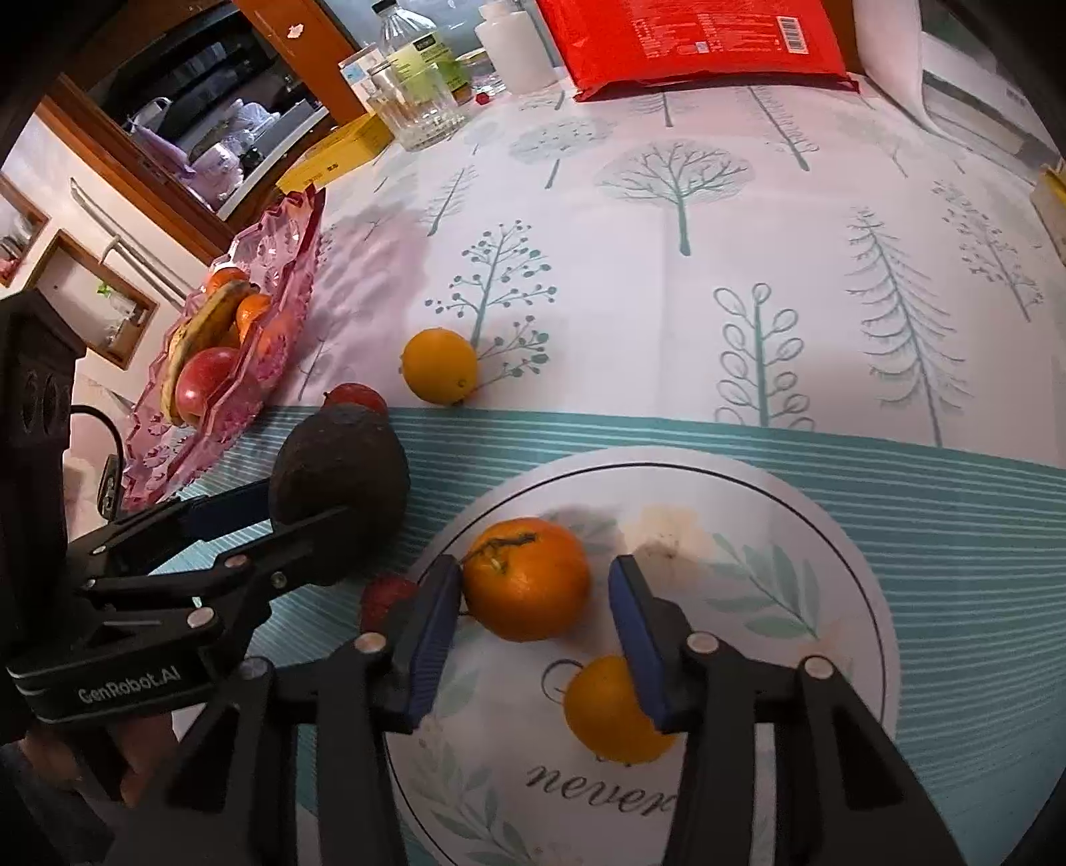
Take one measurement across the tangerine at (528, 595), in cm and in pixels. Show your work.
Physical span ~ 3.7 cm
Edges: (518, 518), (535, 641)
Span in the image = sqrt((535 - 518)**2 + (641 - 518)**2) = 124 px
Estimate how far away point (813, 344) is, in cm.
13.2
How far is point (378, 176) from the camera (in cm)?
34.2
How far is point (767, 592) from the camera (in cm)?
11.2
